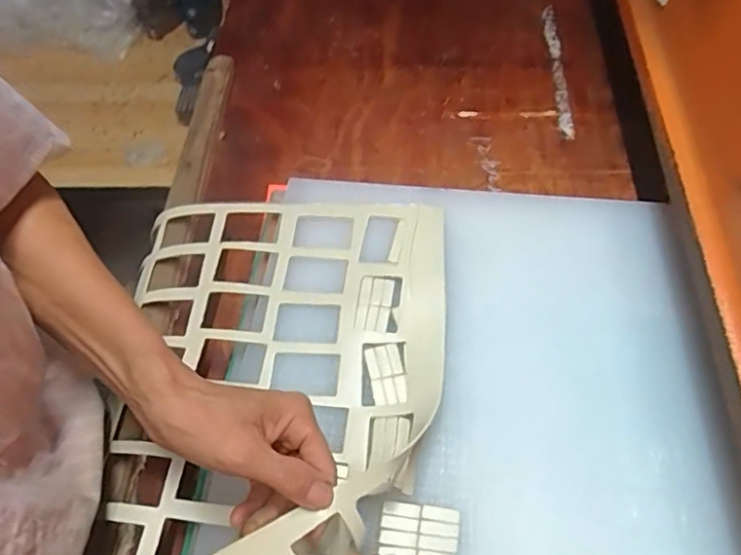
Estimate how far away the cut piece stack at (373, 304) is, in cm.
49.7
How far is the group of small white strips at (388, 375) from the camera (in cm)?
46.7
